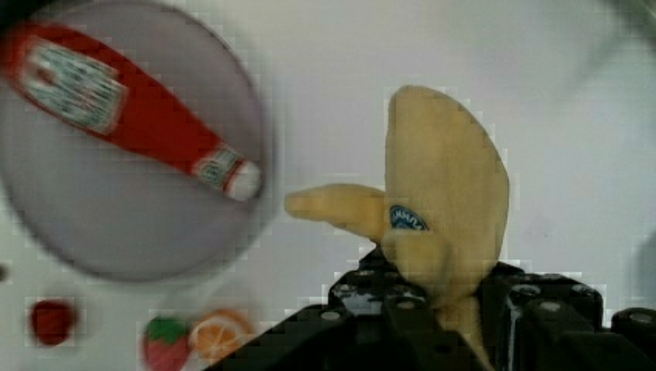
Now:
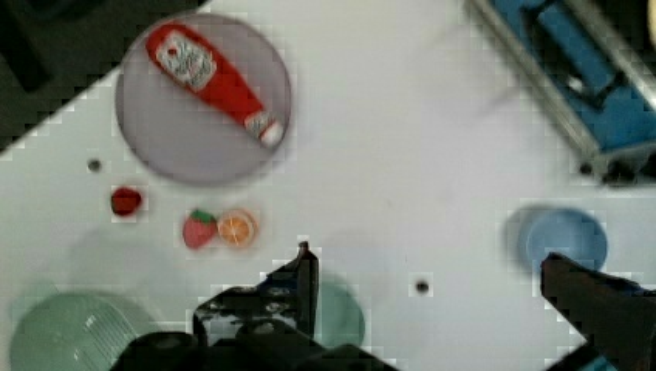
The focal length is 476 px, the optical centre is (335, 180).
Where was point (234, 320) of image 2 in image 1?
on the gripper
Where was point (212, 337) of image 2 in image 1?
on the gripper
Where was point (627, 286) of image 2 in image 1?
on the gripper
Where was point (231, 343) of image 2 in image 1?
on the gripper
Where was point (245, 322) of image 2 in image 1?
on the gripper
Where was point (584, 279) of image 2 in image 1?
on the gripper
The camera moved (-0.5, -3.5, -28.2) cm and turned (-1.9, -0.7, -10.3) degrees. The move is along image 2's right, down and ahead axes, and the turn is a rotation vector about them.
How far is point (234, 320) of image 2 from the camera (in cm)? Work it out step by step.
Same point in image 1: it moves with the camera, so can't triangulate
Estimated depth: about 10.6 cm
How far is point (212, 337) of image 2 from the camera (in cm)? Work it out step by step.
Same point in image 1: it moves with the camera, so can't triangulate
Estimated depth: about 10.2 cm
